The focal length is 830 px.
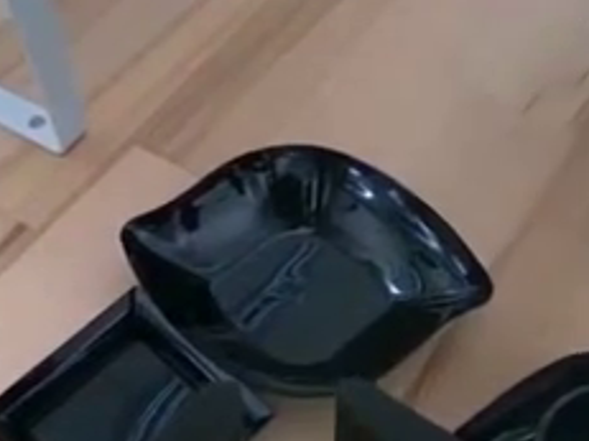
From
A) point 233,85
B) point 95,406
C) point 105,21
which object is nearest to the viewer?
point 95,406

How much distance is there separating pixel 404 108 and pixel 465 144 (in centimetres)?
2.8

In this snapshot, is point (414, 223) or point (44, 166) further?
point (44, 166)

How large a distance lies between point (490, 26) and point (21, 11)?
0.190 meters

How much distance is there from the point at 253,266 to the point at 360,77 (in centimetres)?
11.1

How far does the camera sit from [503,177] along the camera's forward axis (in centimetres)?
30.4

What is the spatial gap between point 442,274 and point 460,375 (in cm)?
3.3

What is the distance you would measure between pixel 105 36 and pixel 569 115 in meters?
0.191

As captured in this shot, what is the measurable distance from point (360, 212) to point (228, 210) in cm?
4.2

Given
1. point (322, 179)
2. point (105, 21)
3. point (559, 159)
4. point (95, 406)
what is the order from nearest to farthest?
1. point (95, 406)
2. point (322, 179)
3. point (559, 159)
4. point (105, 21)

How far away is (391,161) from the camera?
0.309 meters

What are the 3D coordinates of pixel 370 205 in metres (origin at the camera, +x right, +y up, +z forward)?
(0.023, 0.004, 0.266)

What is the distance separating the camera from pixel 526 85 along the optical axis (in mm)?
332

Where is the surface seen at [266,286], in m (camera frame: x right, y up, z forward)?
(-0.009, -0.021, 0.256)

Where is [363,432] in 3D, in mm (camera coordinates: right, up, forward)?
(7, -23, 87)

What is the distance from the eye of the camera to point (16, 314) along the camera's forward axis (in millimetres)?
272

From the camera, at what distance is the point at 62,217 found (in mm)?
296

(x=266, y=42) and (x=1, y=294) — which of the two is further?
(x=266, y=42)

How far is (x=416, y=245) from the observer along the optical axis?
0.845ft

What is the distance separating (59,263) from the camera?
28.4cm

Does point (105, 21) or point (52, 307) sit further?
point (105, 21)

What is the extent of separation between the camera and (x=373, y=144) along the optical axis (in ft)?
1.033

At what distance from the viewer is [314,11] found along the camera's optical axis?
36.1 cm
